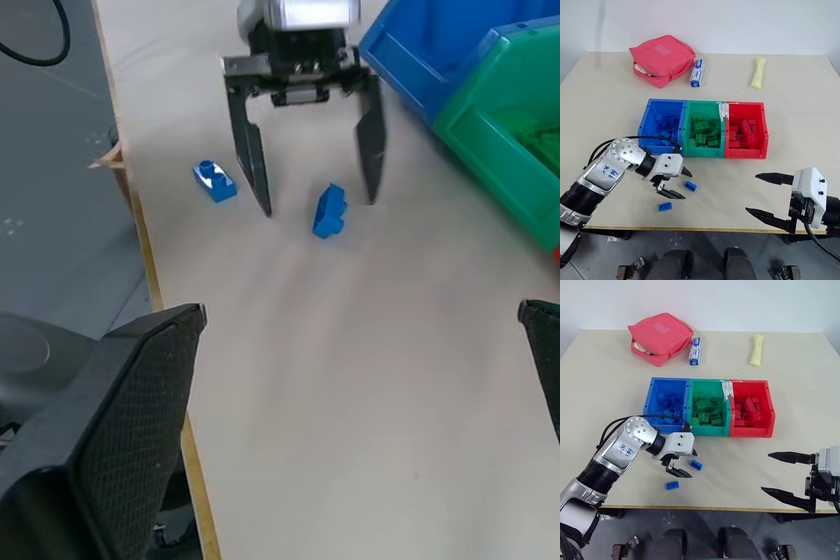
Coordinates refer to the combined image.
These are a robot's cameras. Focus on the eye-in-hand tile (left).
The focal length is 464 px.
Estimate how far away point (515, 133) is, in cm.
28.4
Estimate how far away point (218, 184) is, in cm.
28.6
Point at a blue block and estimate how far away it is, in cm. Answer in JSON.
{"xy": [328, 210], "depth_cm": 26.4}
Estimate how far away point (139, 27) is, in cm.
45.2
